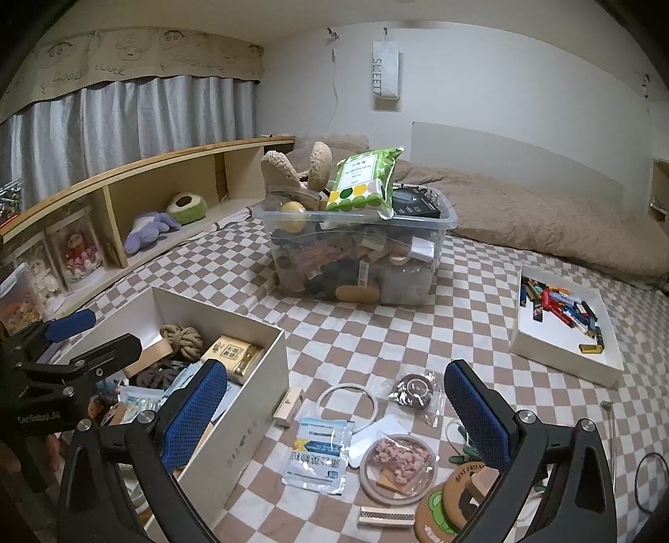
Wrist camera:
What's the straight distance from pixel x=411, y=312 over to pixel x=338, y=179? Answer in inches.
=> Around 11.6 inches.
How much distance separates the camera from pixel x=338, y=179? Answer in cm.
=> Pixel x=338, y=179 sits about 45.1 centimetres away.
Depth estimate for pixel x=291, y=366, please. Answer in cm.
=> Its depth is about 38.3 centimetres.
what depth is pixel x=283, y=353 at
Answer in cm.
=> Looks like 29.8 centimetres.
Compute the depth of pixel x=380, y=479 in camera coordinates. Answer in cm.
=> I'd estimate 22.3 centimetres.
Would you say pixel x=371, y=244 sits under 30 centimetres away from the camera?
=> Nope
